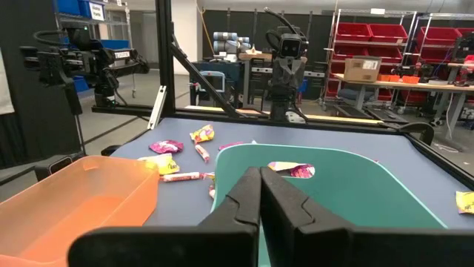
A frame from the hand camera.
Given the gripper's current pointing direction, how far ahead of the fingertips is the orange bin seen at <99, 193>? Round it. Say it as you would aloud. twenty-three centimetres
pointing at the orange bin seen at <99, 193>: required horizontal and vertical move
Round it. Say it as you would aloud. left by twenty-three centimetres; down by seventeen centimetres
